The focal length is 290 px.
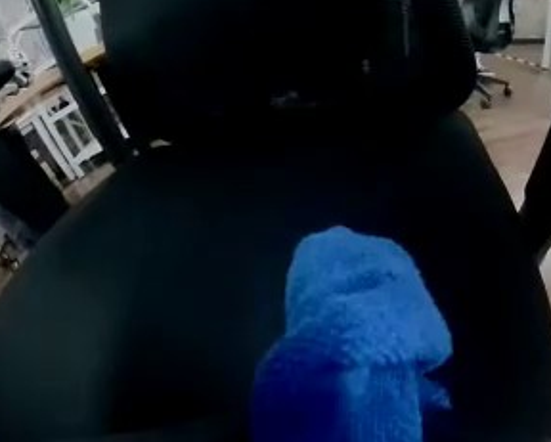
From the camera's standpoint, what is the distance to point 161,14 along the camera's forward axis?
0.31 meters

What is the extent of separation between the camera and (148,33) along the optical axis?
329 millimetres

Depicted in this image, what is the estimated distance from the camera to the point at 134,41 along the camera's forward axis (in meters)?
0.34

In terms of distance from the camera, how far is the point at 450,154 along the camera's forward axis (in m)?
0.24

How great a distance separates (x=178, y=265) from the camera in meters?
0.24

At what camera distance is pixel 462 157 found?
0.764ft

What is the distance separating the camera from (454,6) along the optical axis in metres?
0.23
